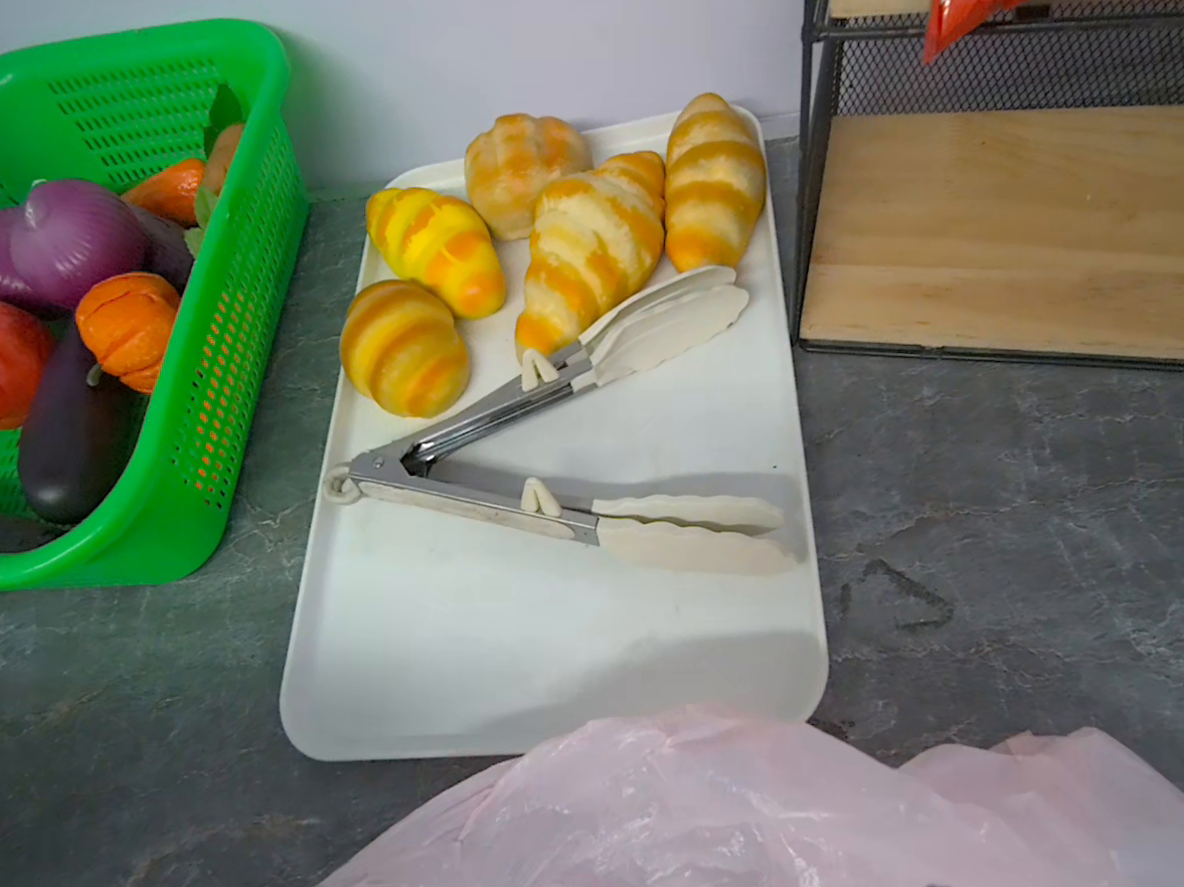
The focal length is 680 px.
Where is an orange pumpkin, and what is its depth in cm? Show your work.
Pixel: (129, 310)
Opposite edges: (109, 372), (138, 273)
Span in the image = √((138 − 109)² + (372 − 273)²) = 103 px
Real span ≈ 5.8 cm
Depth = focal length × real span / span in the image = 680 × 5.8 / 103 = 38.3 cm
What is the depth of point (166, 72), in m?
0.457
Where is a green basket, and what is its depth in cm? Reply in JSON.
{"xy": [96, 109], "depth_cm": 48.0}
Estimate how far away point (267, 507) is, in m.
0.409
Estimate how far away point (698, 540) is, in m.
0.303
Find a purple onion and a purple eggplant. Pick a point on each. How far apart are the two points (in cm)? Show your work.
Purple onion: pixel (75, 234), depth ≈ 40.2 cm
Purple eggplant: pixel (81, 423), depth ≈ 39.4 cm
Offset across the image ≈ 10.7 cm
Depth offset = 40.2 − 39.4 = 0.8 cm
Total distance = √(offset across the image² + depth offset²) = √(10.7² + 0.8²) = 10.7 cm
